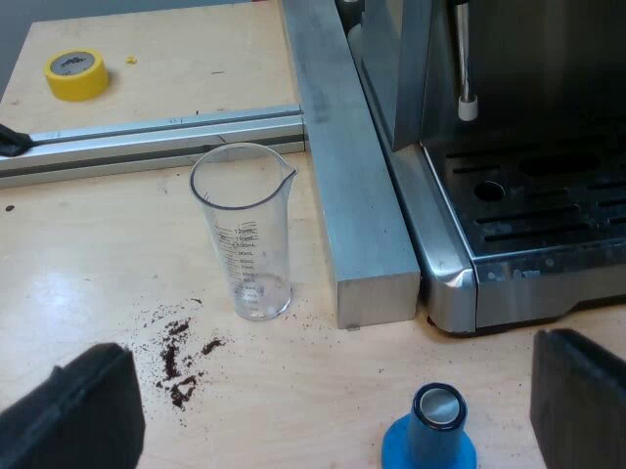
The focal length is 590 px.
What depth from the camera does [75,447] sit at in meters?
0.095

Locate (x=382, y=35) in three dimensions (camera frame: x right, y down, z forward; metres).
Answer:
(0.044, -0.151, 0.420)

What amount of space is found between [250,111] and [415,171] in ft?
0.565

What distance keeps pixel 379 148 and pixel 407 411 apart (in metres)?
0.190

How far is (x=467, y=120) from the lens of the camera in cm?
40.7

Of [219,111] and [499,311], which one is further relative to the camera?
[219,111]

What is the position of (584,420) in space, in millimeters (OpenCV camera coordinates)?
(43, 28, 97)

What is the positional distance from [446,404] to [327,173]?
0.646 ft

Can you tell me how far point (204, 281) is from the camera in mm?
418

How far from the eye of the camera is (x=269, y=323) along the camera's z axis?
1.285 feet

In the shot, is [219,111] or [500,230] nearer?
[500,230]

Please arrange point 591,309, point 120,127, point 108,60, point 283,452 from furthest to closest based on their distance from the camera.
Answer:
point 108,60, point 120,127, point 591,309, point 283,452

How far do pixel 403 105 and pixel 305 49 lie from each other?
0.522ft

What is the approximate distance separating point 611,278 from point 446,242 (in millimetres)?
101

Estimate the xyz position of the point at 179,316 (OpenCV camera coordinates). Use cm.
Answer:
(-9.5, 4.5, 39.9)

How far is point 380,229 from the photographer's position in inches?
14.99

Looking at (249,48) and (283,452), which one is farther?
(249,48)

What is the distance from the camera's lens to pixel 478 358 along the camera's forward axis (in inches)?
14.55

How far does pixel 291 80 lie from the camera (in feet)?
1.875

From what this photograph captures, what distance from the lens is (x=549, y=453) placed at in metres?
0.112

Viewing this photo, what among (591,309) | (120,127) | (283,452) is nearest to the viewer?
(283,452)

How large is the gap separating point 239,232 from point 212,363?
0.099 meters

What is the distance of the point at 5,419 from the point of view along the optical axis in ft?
0.291
